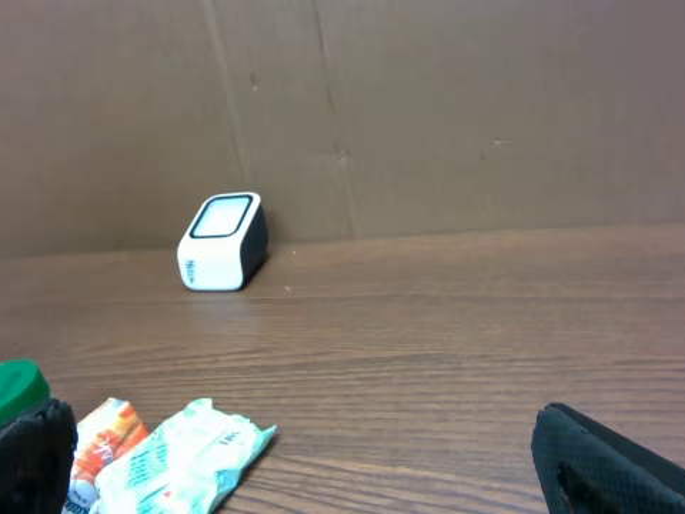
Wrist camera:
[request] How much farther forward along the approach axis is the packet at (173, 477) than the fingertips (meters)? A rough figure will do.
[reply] approx. 0.14 m
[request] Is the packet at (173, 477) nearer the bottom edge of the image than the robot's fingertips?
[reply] yes
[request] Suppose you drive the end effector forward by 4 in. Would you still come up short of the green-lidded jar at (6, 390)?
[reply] yes
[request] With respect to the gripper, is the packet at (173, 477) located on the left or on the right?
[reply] left
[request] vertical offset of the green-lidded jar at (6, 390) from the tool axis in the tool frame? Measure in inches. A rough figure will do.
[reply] down by 6 in
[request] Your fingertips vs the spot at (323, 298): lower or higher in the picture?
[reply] lower
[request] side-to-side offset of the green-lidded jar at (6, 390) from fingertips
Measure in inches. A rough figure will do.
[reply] left by 8 in
